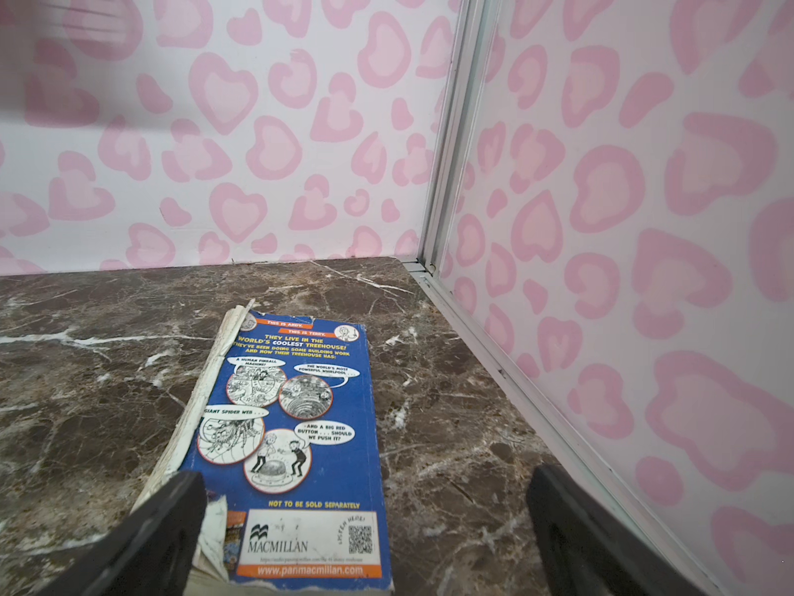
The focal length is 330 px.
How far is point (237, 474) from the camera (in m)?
0.186
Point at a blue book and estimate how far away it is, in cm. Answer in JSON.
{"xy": [283, 445], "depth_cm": 20.4}
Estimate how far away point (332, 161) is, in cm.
46.5
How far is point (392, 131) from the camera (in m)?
0.471
